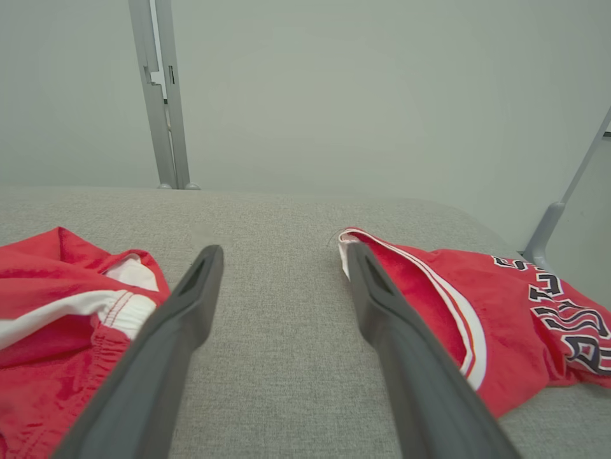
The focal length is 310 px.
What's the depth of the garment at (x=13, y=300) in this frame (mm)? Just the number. 166
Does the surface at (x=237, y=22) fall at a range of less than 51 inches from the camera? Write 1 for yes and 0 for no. 1
